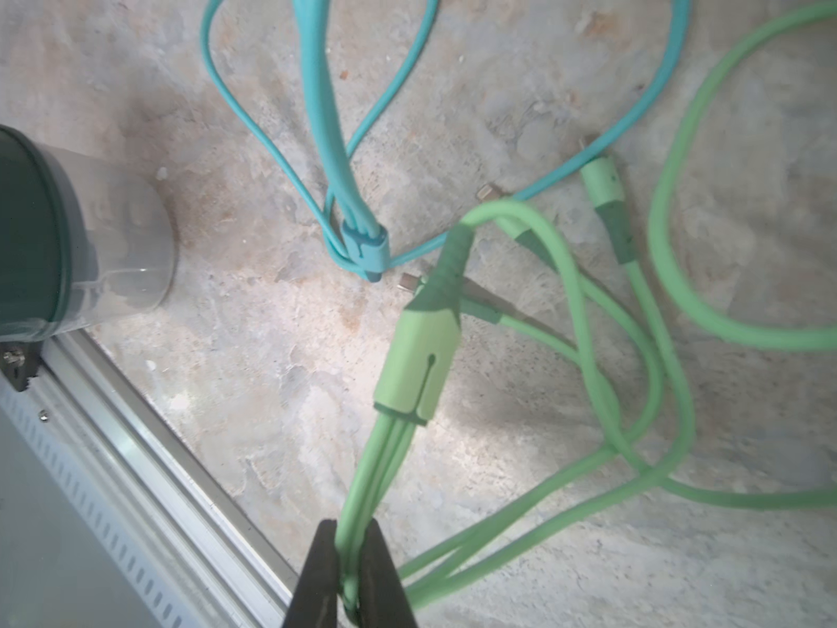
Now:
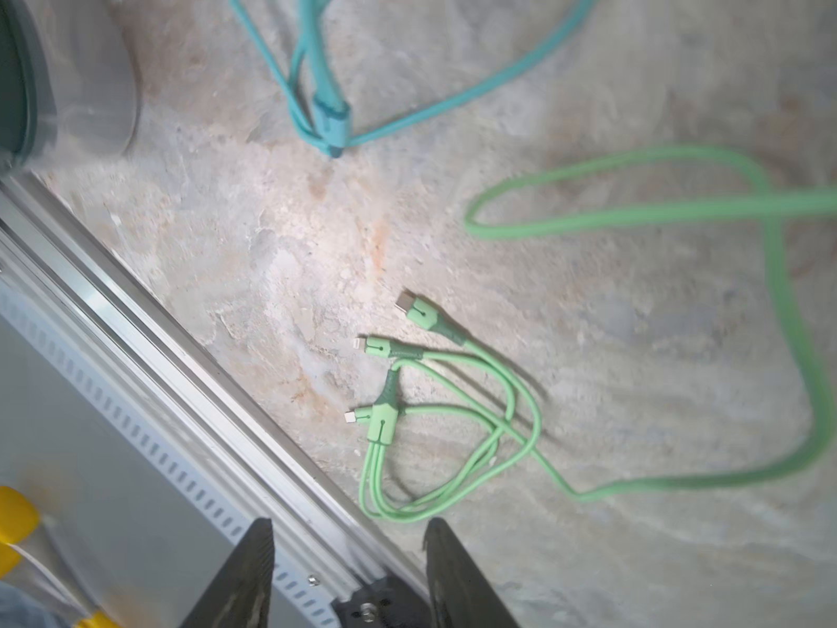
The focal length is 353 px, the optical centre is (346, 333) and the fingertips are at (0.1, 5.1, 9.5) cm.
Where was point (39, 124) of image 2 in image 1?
[73, 291]
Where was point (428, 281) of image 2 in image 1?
[495, 417]
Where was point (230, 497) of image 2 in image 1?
out of view
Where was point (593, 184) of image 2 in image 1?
[705, 286]
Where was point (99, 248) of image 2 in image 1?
[136, 393]
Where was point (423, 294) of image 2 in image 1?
[491, 433]
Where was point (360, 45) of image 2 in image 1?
[385, 178]
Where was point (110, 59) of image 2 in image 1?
[154, 225]
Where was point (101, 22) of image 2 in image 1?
[147, 196]
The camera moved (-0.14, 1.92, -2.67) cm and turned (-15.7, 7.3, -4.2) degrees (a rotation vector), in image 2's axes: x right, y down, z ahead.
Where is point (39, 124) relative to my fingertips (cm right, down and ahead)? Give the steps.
In image 1: (73, 291)
Lens distortion: small
With the camera's turn undone = (73, 291) rotated by (15.7, -7.3, 4.2) degrees = (-29, 147)
Shift in x = -29 - 39 = -68 px
Pixels from centre = -29 - 346 = -375 px
Depth = (focal length × move right - pixels from centre × move ahead) / shift = (353 × (-0.14) - (-375) × (-2.67)) / (-68) = (-49.42 - 1001.25) / (-68) = -1050.67 / (-68) = 15.5 cm
Right of the camera ≈ -13.5 cm
Down from the camera ≈ -8.6 cm
Offset = (right, down, depth) - fingertips = (-13.5, -8.6, 15.5) - (0.1, 5.1, 9.5) = (-13.6, -13.7, 6.0) cm
Between the fingers? no
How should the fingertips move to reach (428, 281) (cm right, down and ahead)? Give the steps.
In image 1: (495, 417)
Lens distortion: small, but non-square pixels can throw off triangulation
Depth ≈ 18.2 cm
Right of the camera ≈ 4.2 cm
Down from the camera ≈ -2.5 cm
Offset = (right, down, depth) - fingertips = (4.2, -2.5, 18.2) - (0.1, 5.1, 9.5) = (4.1, -7.6, 8.7) cm
Between the fingers? no
